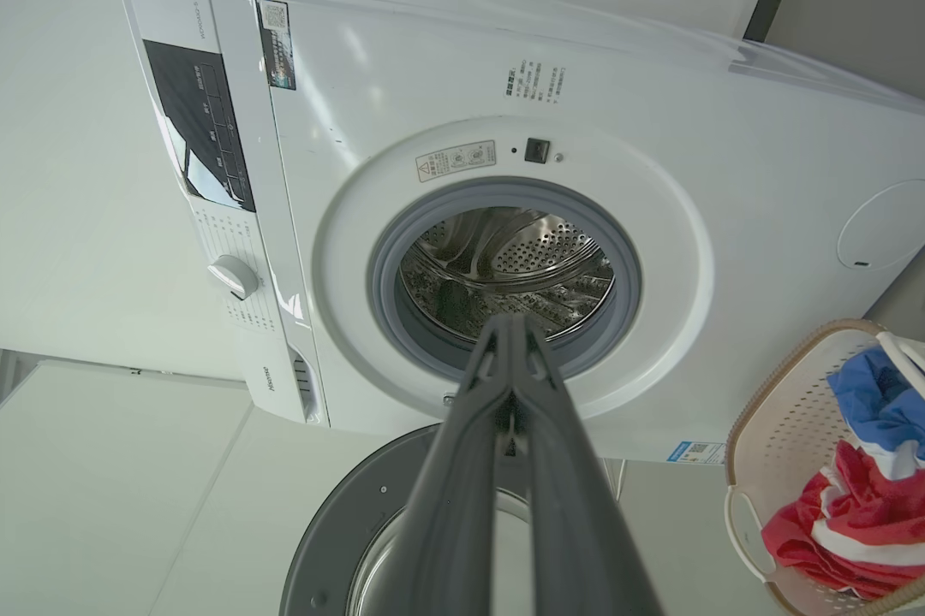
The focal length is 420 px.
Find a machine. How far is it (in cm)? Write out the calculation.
Location: (640, 180)
Opposite edges: (184, 191), (908, 260)
Size in the image = sqrt((908 - 184)^2 + (260 - 191)^2) = 727 px
True size ≈ 80.7 cm
Depth = focal length * true size / size in the image = 420 * 80.7 / 727 = 46.6 cm
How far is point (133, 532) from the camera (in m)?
1.098
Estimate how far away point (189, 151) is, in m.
0.410
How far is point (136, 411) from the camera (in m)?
1.339
